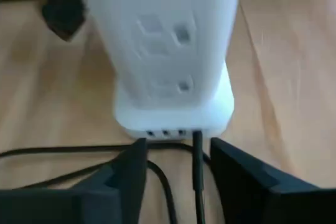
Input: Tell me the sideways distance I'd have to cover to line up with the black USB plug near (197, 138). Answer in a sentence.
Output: With respect to the gripper tips, the lateral displacement of the black USB plug near (197, 138) is 1.2 centimetres right.
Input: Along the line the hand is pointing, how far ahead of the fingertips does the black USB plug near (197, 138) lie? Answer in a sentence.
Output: The approach depth from the fingertips to the black USB plug near (197, 138) is about 1.7 centimetres.
